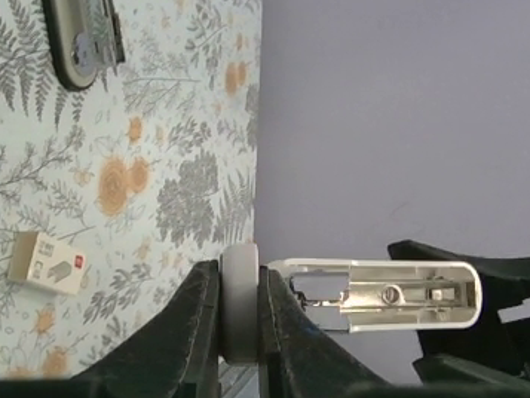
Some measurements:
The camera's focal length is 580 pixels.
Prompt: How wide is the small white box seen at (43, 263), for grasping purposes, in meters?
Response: 0.031 meters

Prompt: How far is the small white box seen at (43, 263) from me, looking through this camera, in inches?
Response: 13.9 inches

